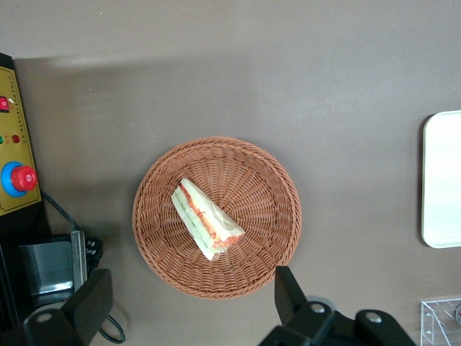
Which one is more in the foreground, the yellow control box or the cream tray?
the yellow control box
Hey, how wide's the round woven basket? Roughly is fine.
294 millimeters
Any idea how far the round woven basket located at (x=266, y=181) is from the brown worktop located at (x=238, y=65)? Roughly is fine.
213 millimeters
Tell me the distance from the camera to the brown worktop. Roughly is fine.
494 millimeters
